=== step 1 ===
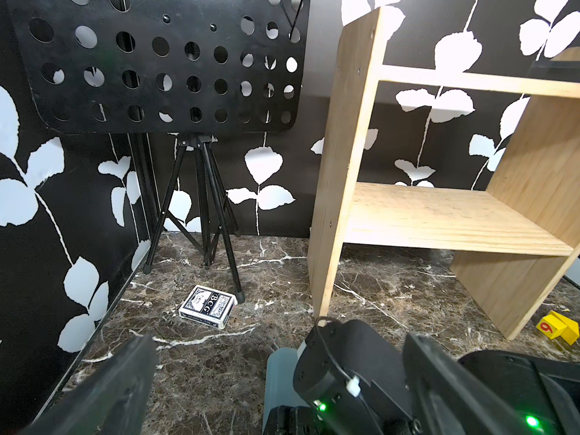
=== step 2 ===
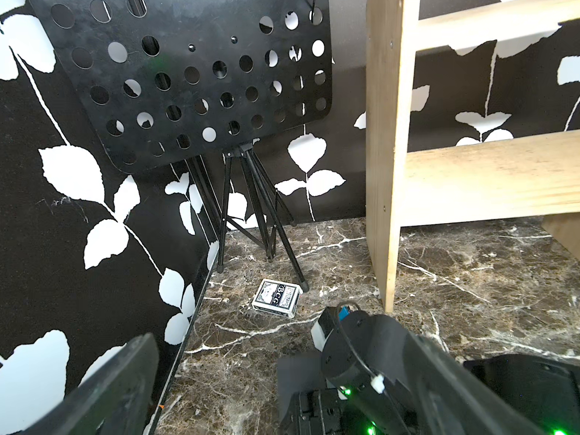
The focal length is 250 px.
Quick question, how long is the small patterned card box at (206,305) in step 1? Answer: 94 mm.
